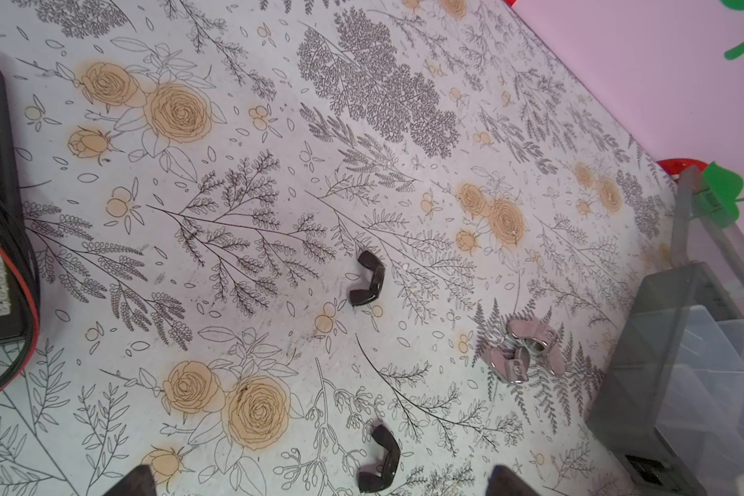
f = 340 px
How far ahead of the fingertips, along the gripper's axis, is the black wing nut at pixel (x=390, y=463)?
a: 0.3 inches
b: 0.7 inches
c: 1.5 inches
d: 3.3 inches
d
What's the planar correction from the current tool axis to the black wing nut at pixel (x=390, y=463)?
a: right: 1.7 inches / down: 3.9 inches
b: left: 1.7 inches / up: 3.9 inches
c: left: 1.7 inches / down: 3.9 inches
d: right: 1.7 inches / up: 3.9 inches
a
